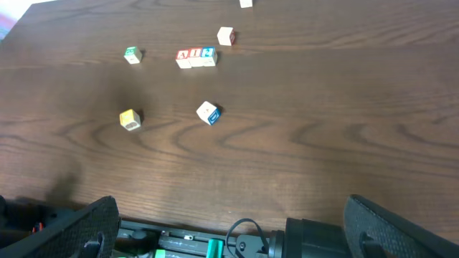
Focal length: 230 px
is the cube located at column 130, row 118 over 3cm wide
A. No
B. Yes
B
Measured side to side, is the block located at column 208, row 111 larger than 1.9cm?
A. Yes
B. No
A
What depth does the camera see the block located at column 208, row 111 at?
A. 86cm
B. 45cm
B
